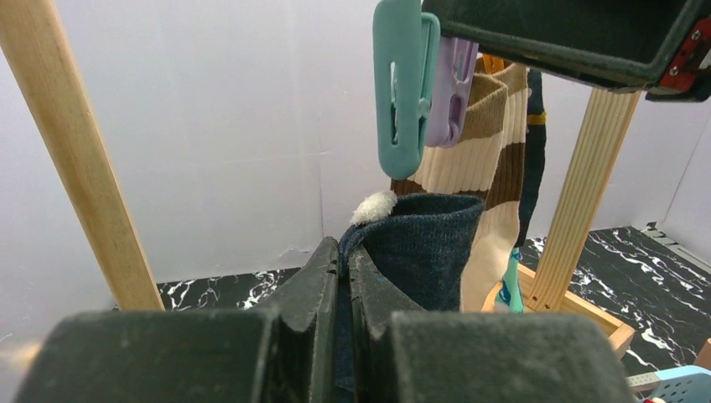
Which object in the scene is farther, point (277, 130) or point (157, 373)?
point (277, 130)

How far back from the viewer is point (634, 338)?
552 mm

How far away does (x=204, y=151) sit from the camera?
24.08 inches

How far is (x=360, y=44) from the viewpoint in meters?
0.578

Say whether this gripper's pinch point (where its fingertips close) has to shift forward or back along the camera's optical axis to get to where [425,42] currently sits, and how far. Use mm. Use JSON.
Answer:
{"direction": "back", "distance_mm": 39}

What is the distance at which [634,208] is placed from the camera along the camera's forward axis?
32.10 inches

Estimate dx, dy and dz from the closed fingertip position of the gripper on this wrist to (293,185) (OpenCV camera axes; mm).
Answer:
(-99, -53, 517)

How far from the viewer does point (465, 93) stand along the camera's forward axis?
14.9 centimetres

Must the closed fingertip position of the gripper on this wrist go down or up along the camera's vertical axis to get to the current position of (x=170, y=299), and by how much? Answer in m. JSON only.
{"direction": "down", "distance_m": 0.154}

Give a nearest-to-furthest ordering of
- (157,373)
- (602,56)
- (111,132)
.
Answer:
1. (157,373)
2. (602,56)
3. (111,132)

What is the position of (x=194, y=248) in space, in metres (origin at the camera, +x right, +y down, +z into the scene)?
(-0.292, 0.083, 0.685)

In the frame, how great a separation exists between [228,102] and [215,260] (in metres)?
0.305

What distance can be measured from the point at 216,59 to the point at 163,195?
0.252 meters

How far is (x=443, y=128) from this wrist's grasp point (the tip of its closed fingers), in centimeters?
6.5

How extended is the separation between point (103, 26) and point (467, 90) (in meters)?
0.574

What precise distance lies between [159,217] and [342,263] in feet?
2.031

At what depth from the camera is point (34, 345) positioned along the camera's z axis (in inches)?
19.08

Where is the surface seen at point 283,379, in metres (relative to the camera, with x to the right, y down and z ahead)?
(-0.008, 0.020, 0.042)

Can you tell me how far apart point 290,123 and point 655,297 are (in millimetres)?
704

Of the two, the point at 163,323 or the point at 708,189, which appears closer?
the point at 163,323

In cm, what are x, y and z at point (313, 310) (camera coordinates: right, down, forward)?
(-0.7, 2.2, 7.7)

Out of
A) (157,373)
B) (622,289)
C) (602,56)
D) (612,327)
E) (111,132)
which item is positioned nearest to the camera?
(157,373)

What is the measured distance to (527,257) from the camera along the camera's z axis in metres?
0.742

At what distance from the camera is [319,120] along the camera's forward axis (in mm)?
621

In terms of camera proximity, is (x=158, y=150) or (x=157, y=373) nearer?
(x=157, y=373)

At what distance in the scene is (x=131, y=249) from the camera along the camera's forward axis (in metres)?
0.161

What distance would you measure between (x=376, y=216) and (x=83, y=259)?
0.655 m
